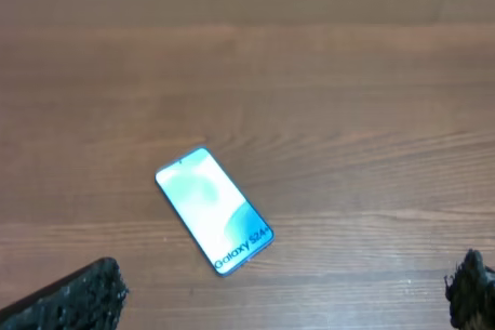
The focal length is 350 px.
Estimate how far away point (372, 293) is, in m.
0.37
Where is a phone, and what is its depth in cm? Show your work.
Position in the image: (229, 228)
Opposite edges: (186, 227), (239, 191)
Size in pixels = √((239 - 186)² + (227 - 191)²) = 64 px
Actual size ≈ 7.2 cm
Depth = focal length · actual size / size in pixels = 350 · 7.2 / 64 = 39.4 cm
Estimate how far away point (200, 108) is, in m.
0.51
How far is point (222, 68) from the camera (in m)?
0.56
